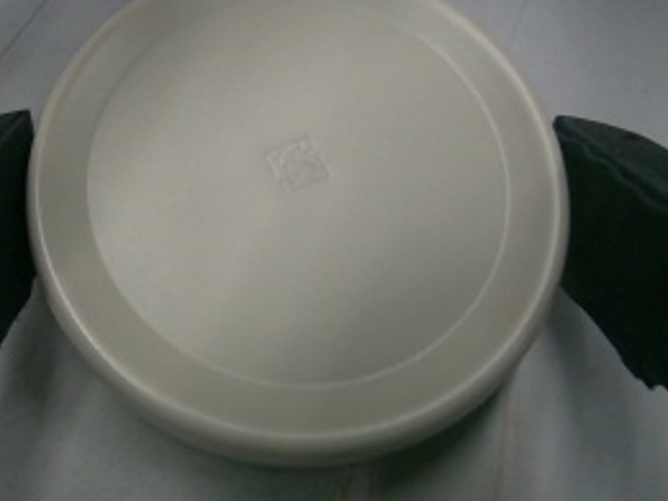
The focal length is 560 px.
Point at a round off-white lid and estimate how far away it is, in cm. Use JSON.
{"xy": [301, 214], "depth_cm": 8.0}
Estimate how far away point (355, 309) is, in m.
0.07
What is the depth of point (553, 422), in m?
0.09
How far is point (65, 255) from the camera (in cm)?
7.7
